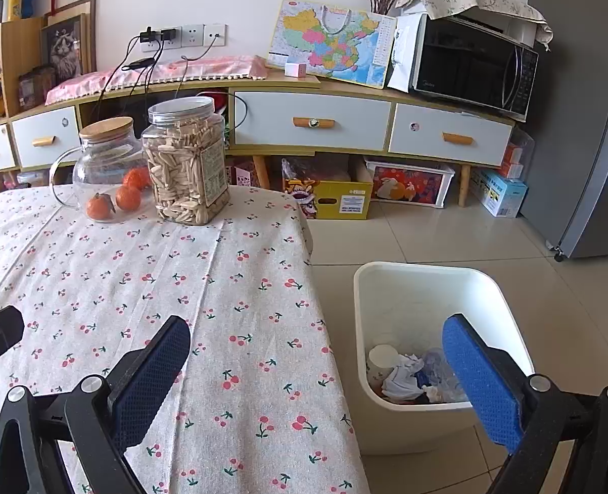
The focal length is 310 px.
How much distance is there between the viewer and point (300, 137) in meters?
0.914

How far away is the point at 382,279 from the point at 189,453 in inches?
13.58

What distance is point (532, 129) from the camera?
0.947 m

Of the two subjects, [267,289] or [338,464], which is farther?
[267,289]

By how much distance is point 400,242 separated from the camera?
3.065 ft

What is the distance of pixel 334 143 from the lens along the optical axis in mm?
932

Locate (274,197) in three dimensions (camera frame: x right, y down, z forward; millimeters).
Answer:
(-44, -74, 464)

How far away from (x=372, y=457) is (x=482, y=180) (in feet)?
3.875

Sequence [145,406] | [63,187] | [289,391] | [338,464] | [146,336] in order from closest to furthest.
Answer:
[145,406]
[338,464]
[289,391]
[146,336]
[63,187]

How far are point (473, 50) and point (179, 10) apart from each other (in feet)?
3.390

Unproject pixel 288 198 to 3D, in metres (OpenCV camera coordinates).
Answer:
(-0.024, -0.073, 0.467)

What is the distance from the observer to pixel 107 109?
0.831 metres

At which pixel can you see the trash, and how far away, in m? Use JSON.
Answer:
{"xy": [408, 378], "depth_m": 0.482}

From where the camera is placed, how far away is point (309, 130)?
2.963 ft

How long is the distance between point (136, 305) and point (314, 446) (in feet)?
0.699

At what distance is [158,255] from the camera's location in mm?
342

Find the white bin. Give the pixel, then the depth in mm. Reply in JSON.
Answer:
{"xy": [424, 275], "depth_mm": 435}

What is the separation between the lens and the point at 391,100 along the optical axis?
0.852 m
